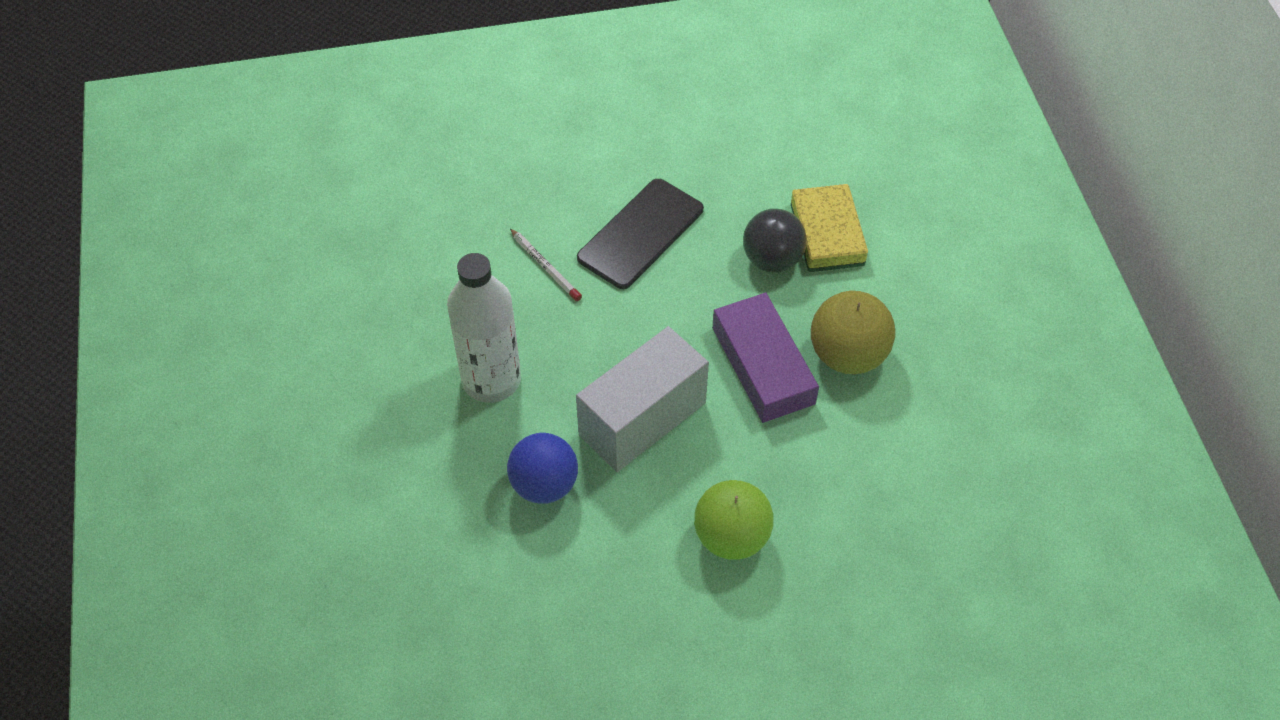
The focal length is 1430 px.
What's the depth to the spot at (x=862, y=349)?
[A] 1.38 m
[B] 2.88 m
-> [A] 1.38 m
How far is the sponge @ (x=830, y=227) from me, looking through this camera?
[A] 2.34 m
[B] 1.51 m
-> [B] 1.51 m
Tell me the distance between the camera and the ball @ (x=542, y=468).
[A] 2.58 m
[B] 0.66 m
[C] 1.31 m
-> [C] 1.31 m
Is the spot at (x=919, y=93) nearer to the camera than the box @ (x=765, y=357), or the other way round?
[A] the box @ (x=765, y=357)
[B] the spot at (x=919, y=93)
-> [A] the box @ (x=765, y=357)
